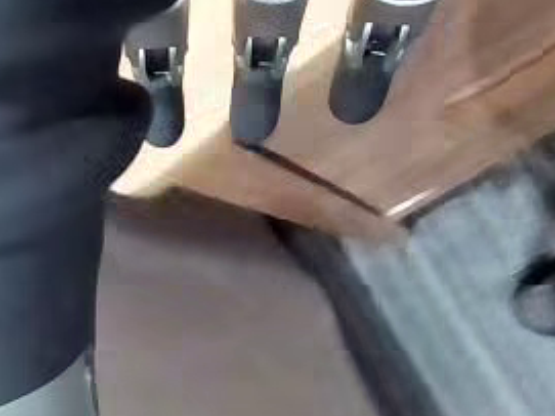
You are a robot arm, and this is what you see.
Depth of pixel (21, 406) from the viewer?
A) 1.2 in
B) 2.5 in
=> B
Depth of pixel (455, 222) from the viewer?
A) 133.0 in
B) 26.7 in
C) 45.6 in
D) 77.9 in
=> B
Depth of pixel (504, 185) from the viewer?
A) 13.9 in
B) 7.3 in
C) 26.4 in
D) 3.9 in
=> C
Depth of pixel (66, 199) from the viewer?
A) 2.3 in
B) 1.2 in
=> A
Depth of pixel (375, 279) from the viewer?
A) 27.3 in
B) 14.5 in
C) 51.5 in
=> A
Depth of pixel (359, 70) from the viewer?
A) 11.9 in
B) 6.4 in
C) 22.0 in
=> B
